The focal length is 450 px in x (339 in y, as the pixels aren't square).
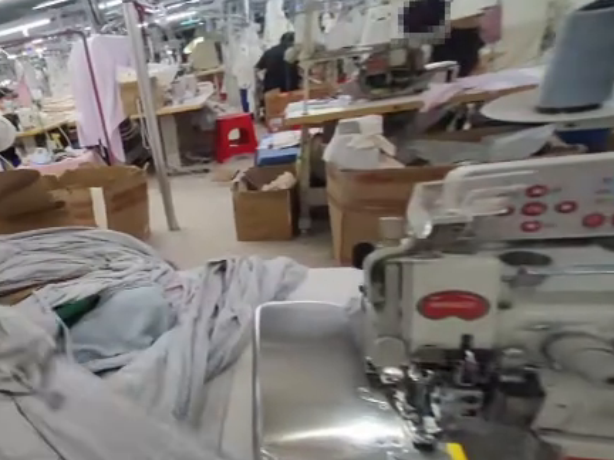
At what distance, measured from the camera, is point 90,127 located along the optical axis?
10.203 ft

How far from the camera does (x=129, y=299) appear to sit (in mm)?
567

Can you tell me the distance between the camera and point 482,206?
1.012 feet

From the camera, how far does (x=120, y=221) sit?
210.3 cm

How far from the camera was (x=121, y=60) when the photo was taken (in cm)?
285.5

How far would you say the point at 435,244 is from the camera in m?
0.31

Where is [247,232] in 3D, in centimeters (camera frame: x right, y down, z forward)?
(-28.1, 0.8, 243.1)

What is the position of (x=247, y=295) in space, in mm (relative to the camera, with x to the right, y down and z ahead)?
(-71, 111, 617)

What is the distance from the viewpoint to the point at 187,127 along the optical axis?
12.627 ft

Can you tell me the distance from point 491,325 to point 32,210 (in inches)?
26.10

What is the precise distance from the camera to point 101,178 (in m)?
1.96

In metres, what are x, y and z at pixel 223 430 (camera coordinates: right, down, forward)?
(-0.071, 0.257, 0.440)

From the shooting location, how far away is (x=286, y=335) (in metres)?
0.48
